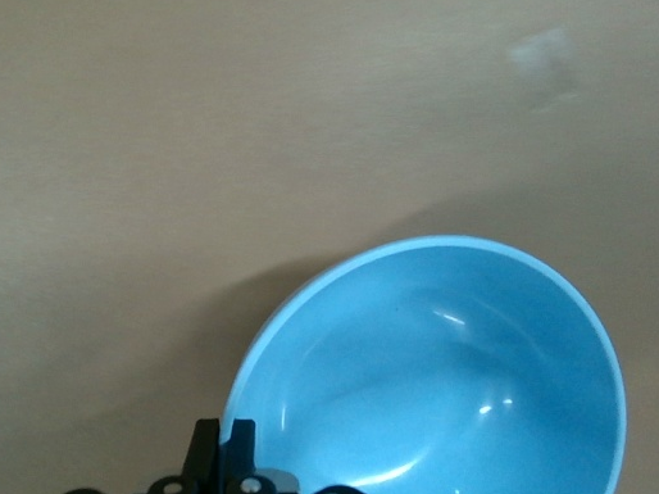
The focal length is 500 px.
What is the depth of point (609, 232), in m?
0.220
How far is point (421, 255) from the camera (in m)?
0.161
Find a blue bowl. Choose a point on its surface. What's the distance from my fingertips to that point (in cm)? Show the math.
Where the fingertips would meet: at (225, 448), depth ~ 16.4 cm
Blue bowl: at (436, 376), depth ~ 18.4 cm
Forward = object depth - fingertip depth = 18.4 - 16.4 = 2.0 cm
Right of the fingertips ~ 7.7 cm
Down from the fingertips ~ -1.9 cm
Total distance = sqrt(forward**2 + right**2 + down**2) = sqrt(2.0**2 + 7.7**2 + (-1.9)**2) = 8.2 cm
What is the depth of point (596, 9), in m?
0.206
